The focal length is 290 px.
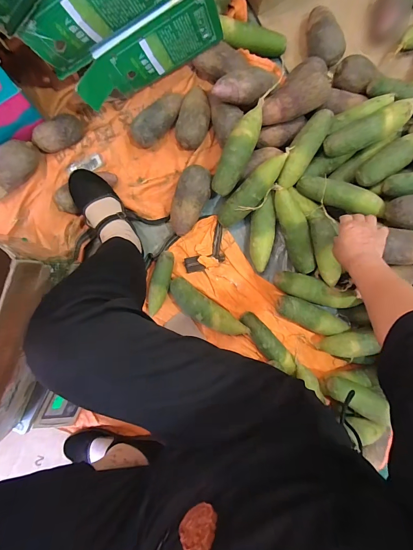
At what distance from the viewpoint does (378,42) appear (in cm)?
74.7

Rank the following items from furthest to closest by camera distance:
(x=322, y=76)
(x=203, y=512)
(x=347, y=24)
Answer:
1. (x=347, y=24)
2. (x=322, y=76)
3. (x=203, y=512)

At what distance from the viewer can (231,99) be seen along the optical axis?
0.62 meters

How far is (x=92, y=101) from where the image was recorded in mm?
627

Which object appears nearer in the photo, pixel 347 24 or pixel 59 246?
pixel 59 246

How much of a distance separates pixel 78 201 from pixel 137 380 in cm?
46.2

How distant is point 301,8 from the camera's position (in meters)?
0.74

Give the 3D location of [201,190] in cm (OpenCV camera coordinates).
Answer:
(-1.0, -19.0, 64.5)

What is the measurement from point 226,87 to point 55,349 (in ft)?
1.95

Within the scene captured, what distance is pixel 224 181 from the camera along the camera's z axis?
0.63m

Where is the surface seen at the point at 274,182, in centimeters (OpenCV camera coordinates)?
(15.3, -20.9, 65.4)

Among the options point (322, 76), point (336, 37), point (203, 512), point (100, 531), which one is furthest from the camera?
point (336, 37)

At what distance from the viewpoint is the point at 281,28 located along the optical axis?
74.1 centimetres

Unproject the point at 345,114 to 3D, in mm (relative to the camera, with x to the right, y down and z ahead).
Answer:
(321, -370, 667)

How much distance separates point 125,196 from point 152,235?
11.1cm

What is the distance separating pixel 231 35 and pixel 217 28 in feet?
0.28

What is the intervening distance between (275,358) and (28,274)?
0.54 meters

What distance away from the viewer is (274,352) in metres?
0.68

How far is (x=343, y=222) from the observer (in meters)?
0.54

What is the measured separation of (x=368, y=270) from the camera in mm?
421

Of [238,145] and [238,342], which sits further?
[238,342]

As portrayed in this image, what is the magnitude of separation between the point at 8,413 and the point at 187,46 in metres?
0.80

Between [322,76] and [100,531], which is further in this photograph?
[322,76]
